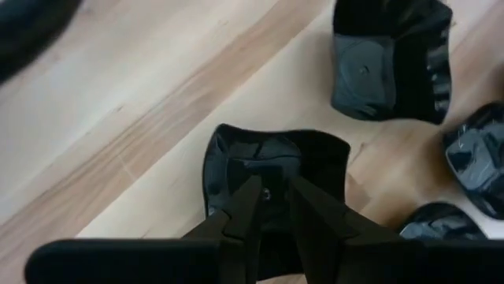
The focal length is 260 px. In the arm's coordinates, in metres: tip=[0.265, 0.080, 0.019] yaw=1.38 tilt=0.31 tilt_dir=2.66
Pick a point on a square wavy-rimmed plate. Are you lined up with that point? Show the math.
Square wavy-rimmed plate: at (271, 170)
Going straight down, the gripper lands at: (267, 177)
Gap right in the image: about 0.002 m
Gap up in the image: about 0.004 m
Image right, in the arm's axes = (cos(yaw), sin(yaw)) = (cos(1.38), sin(1.38)) = (0.190, 0.982)
Image up, in the arm's axes = (-sin(yaw), cos(yaw)) = (-0.982, 0.190)
Move = gap right * image right + gap up * image up = 0.002 * (0.190, 0.982) + 0.004 * (-0.982, 0.190) = (-0.004, 0.003) m
Goal = tip + move = (0.265, 0.080) + (-0.004, 0.003) = (0.261, 0.083) m
Length of the move = sqrt((-0.004)^2 + 0.003^2) = 0.005 m
Lined up (within 0.02 m)? 0.005 < 0.02, so yes
